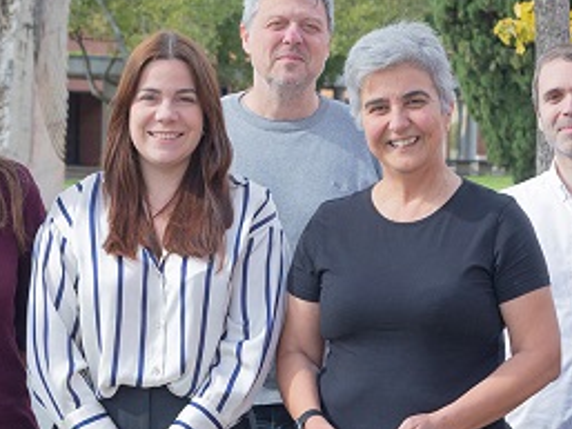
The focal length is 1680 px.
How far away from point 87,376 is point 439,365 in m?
0.85

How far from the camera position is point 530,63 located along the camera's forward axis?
25.6m

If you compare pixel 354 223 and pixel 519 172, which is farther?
pixel 519 172

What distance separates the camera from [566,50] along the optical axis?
4534mm

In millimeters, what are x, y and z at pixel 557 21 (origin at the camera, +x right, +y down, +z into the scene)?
(1001, -714, 6249)

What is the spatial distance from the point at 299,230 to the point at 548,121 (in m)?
0.79

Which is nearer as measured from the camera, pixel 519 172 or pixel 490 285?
pixel 490 285

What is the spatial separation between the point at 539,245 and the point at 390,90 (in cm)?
52

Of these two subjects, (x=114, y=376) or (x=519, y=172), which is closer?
(x=114, y=376)

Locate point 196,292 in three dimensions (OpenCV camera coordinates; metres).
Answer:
(-0.21, 0.19, 4.00)

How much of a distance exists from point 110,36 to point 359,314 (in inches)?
1579

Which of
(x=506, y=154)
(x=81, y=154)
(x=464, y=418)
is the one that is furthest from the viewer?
(x=81, y=154)

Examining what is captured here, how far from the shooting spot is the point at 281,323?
13.4ft

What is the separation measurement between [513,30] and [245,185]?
4.76 m

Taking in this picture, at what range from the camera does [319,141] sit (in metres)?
4.91

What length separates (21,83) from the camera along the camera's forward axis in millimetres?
10385

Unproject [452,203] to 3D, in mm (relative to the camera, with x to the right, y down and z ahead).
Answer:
(391, -26, 3954)

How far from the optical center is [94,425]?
12.8ft

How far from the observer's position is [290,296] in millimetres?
4070

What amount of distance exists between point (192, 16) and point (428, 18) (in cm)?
543

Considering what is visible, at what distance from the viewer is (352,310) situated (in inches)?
152

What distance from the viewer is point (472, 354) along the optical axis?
3859mm

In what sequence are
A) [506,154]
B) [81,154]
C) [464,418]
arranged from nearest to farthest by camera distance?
[464,418]
[506,154]
[81,154]
